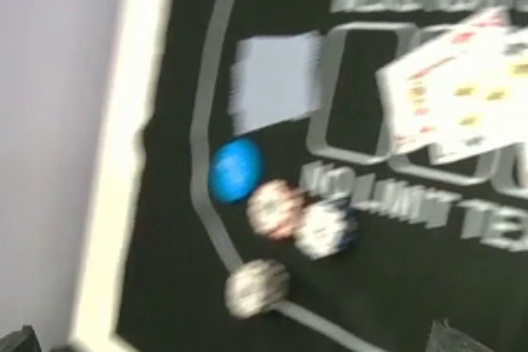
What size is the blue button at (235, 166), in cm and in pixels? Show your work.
Real span ≈ 5.0 cm
Edges: (235, 141), (235, 200)
Span in the image = 200 − 141 = 59 px
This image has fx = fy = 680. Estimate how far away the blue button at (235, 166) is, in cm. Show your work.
Depth = focal length × real span ÷ span in the image = 680 × 5.0 ÷ 59 = 57.6 cm
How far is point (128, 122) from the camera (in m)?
0.726
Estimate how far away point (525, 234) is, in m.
0.386
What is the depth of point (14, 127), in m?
0.753
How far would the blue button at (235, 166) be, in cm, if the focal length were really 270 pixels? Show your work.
Depth = focal length × real span ÷ span in the image = 270 × 5.0 ÷ 59 = 22.9 cm
